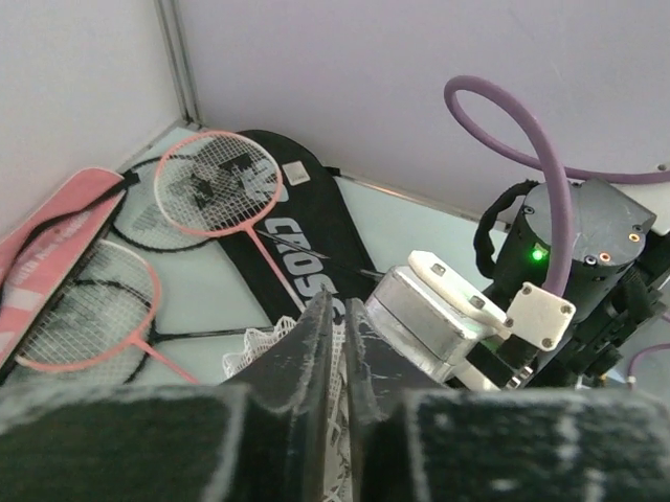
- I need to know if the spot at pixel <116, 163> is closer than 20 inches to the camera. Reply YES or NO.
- NO
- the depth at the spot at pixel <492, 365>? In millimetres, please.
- It's roughly 163 millimetres from the lens.
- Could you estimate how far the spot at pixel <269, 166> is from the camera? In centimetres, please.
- I'd estimate 78.6 centimetres.
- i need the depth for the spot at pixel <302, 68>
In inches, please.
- It's roughly 30.7 inches from the lens.
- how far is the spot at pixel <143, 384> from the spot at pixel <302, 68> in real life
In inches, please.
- 22.0 inches
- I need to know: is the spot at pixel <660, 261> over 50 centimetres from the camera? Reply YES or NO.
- NO
